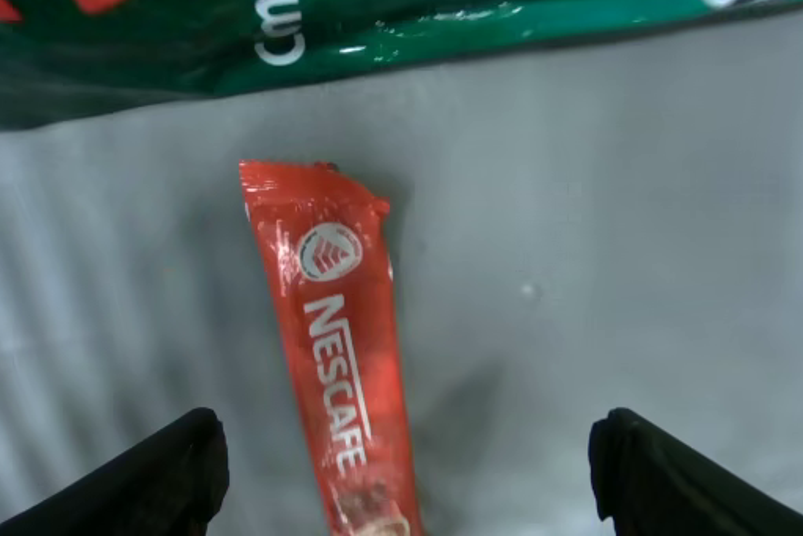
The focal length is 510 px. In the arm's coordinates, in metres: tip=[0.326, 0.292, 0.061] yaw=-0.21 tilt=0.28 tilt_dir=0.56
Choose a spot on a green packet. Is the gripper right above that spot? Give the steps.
Green packet: pixel (49, 46)
Where the gripper would land: (385, 356)
Error right in the picture ≈ -0.057 m
Error up in the picture ≈ 0.068 m
Picture right, in the arm's axes = (cos(yaw), sin(yaw)) = (cos(-0.21), sin(-0.21)) = (0.978, -0.208)
Picture up, in the arm's axes = (-sin(yaw), cos(yaw)) = (0.208, 0.978)
Move = error right × picture right + error up × picture up = -0.057 × (0.978, -0.208) + 0.068 × (0.208, 0.978) = (-0.042, 0.078) m
Target = tip + move = (0.326, 0.292) + (-0.042, 0.078) = (0.284, 0.370) m
Distance to move = √((-0.042)² + 0.078²) = 0.089 m
Lined up (within 0.02 m)? 0.089 ≥ 0.02, so no
